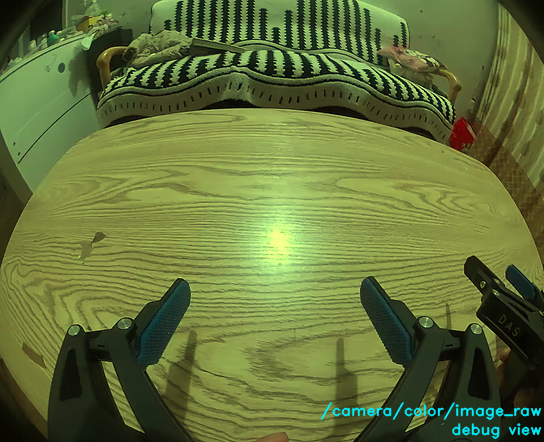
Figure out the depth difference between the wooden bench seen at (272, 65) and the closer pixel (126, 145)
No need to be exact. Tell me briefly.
About 30 centimeters.

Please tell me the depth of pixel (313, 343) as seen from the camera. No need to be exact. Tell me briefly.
It's 13 centimeters away.

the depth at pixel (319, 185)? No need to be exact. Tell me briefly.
Close to 23 centimeters.

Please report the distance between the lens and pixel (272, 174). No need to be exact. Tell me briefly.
Around 23 centimeters.

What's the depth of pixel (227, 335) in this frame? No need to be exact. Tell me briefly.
Pixel (227, 335) sits about 13 centimeters away.

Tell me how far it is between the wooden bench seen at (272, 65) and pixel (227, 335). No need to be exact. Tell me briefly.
Just about 75 centimeters.

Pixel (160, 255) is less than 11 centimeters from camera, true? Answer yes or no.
no

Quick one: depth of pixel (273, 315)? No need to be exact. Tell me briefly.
14 centimeters from the camera.

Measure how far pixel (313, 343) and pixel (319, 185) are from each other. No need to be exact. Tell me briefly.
It comes to 16 centimeters.

